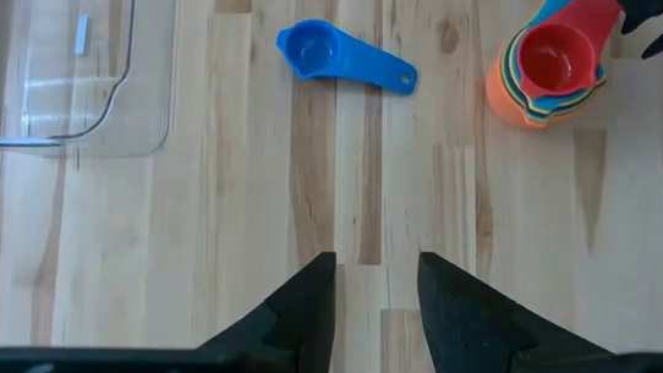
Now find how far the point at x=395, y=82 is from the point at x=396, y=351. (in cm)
25.0
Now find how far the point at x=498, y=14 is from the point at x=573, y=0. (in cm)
8.2
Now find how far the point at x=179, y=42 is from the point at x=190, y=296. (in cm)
25.3
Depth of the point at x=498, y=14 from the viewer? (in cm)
39.1
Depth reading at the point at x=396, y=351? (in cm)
35.3
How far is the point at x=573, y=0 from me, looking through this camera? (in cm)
31.7
